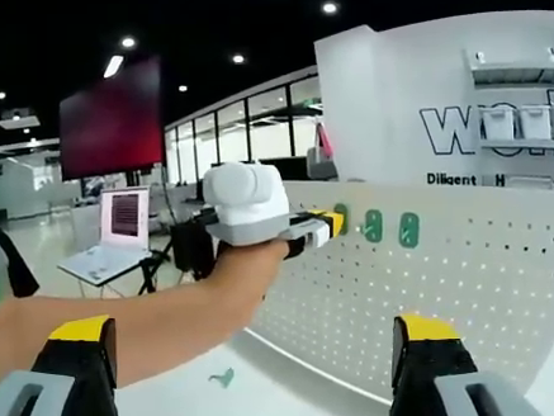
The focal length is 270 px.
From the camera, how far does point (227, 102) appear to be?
16.363 ft

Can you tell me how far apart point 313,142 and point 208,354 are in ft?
12.16

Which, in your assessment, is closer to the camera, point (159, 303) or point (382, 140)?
point (159, 303)

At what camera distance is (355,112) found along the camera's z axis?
2.59 m

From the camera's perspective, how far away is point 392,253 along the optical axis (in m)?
0.33

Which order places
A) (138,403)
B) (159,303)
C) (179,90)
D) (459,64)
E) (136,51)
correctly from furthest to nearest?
(179,90)
(136,51)
(459,64)
(138,403)
(159,303)

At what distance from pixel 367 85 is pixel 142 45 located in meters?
2.81

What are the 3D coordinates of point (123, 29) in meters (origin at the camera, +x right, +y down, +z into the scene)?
(-1.753, -2.084, 2.233)

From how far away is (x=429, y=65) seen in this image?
2080 millimetres

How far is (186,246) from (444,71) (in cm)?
320.2

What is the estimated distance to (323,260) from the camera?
1.358ft

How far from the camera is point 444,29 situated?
1.83 metres

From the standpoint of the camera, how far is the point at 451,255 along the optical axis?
26.7 centimetres

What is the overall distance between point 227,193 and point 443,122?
2.66 m

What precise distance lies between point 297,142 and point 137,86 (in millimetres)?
3584

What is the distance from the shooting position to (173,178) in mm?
5851

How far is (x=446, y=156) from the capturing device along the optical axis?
86.54 inches

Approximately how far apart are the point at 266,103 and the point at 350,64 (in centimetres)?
217.3

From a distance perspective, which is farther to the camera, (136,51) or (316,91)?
(316,91)

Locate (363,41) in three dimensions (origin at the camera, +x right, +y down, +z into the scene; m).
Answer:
(0.948, -1.729, 2.322)

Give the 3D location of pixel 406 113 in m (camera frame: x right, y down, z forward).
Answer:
(1.335, -0.937, 2.386)

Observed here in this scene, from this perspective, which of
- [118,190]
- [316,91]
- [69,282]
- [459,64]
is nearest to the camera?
[118,190]

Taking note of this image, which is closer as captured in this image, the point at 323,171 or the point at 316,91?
the point at 323,171
